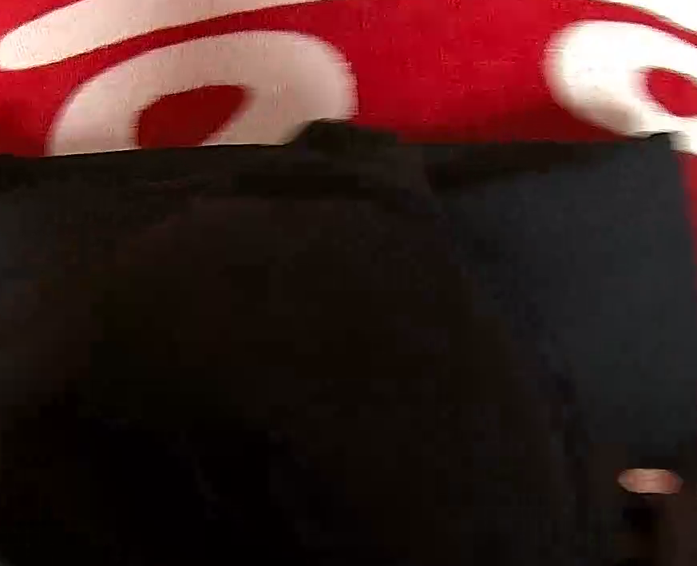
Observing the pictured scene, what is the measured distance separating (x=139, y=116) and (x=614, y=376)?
7.26 inches

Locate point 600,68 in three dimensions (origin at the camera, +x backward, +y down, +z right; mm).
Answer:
(-163, -86, 96)

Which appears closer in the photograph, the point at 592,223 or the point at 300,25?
the point at 592,223

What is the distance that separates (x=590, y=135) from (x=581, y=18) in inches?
2.04

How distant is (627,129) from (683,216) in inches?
2.11

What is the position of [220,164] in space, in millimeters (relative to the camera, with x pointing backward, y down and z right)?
(-145, -35, -40)

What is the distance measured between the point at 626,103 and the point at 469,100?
66 mm

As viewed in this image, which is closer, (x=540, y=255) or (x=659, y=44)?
(x=540, y=255)

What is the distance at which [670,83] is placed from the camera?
163mm

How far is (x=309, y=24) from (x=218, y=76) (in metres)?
0.038

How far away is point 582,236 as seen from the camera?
12.7 centimetres

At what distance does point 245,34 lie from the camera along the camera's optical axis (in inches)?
6.41

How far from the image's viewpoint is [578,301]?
5.08 inches

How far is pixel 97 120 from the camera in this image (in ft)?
0.538

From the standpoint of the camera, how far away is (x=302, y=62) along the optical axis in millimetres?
163

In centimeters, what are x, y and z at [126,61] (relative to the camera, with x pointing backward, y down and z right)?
(-16.3, -8.1, -9.0)

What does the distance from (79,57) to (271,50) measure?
83 mm

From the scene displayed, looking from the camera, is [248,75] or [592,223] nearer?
[592,223]

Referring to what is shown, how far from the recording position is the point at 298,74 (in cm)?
16.3

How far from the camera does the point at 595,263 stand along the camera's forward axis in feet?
0.419

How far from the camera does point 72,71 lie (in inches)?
6.44
